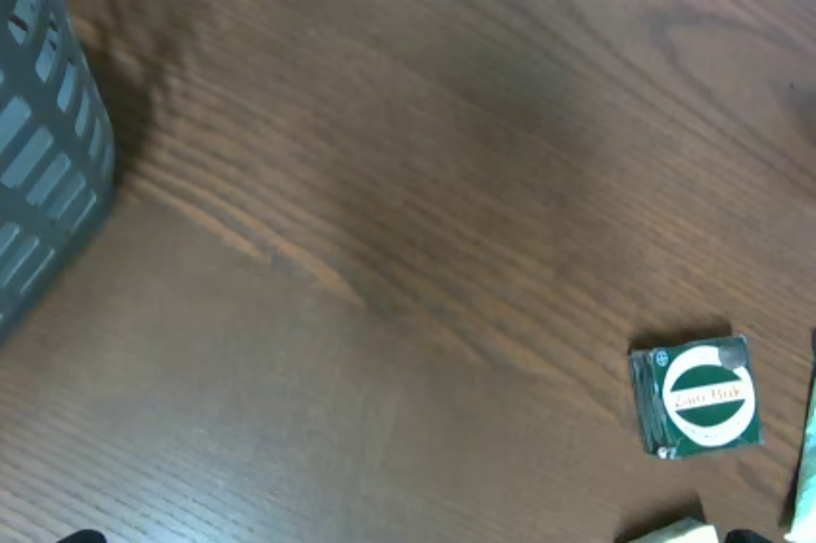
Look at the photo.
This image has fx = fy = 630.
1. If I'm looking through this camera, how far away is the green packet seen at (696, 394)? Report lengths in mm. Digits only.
344
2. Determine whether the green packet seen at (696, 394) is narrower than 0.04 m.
No
